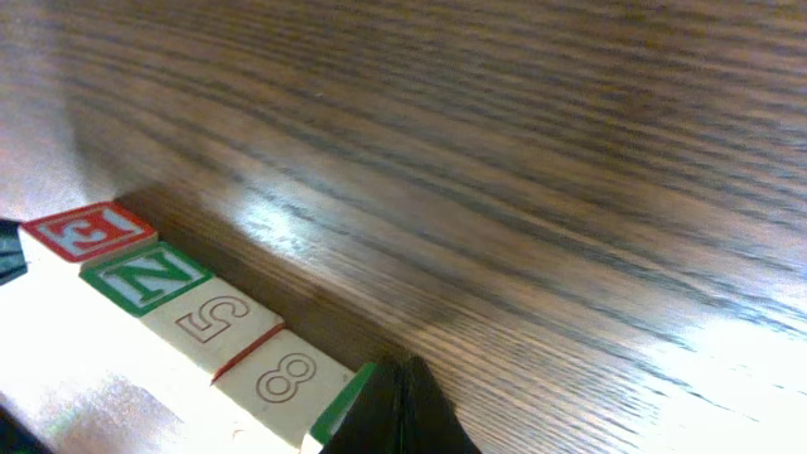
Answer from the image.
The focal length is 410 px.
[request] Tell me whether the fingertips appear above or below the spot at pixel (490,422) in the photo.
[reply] above
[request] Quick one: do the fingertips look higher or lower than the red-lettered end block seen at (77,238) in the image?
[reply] lower
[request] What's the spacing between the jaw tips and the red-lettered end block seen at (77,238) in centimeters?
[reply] 11.6
